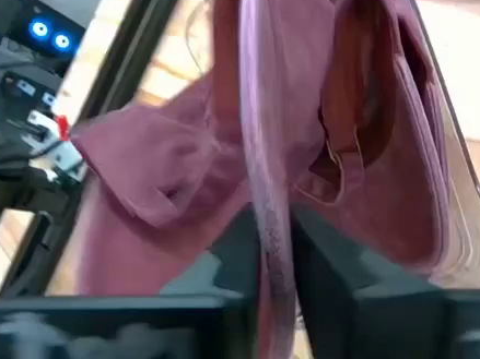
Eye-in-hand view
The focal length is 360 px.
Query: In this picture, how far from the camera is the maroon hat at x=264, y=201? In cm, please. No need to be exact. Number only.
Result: 8
